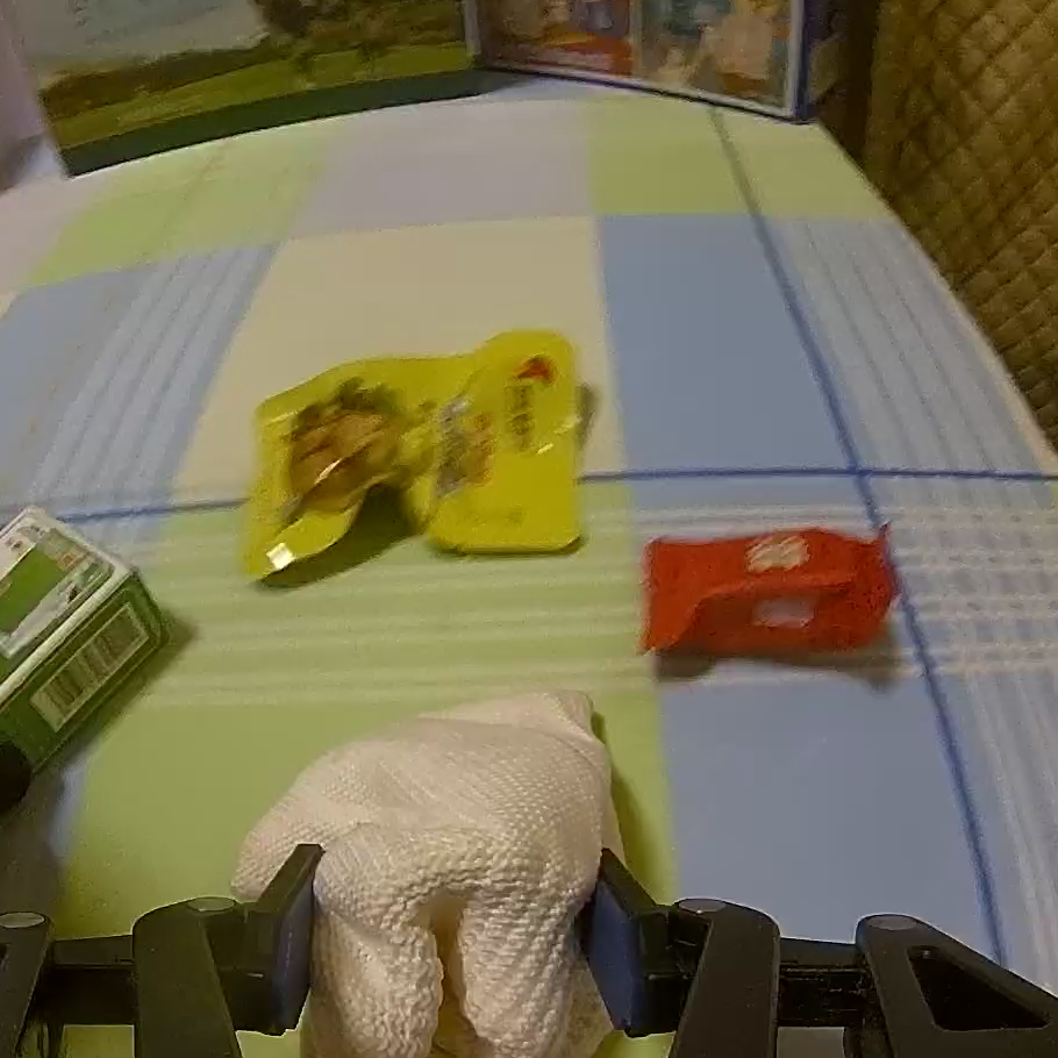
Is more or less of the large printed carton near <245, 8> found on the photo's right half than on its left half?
less
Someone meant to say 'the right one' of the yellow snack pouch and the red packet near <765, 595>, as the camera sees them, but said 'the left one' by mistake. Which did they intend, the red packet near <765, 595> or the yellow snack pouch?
the red packet
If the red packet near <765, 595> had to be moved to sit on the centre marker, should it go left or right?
left
